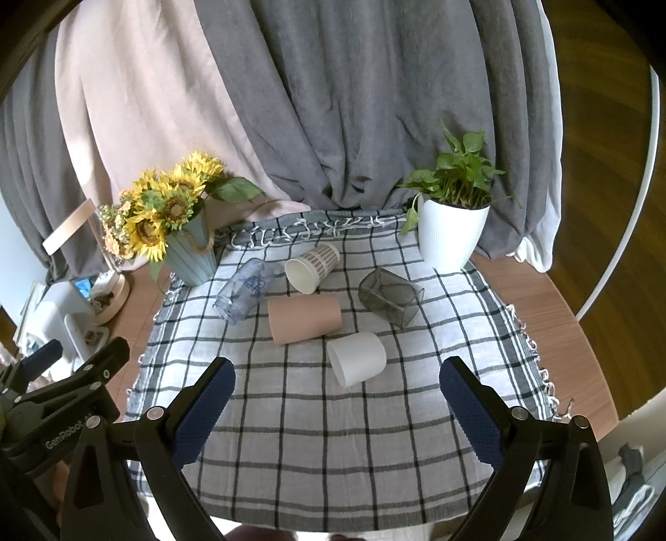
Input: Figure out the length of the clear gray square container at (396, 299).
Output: 10.7cm
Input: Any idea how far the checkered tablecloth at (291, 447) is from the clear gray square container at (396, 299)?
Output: 26.8cm
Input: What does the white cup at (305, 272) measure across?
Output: 5.8cm
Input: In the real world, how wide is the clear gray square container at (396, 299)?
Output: 7.3cm
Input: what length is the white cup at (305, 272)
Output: 10.7cm
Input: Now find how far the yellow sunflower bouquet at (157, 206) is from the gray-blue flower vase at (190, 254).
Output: 14.7cm
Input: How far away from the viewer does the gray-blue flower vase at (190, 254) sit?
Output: 46.5cm
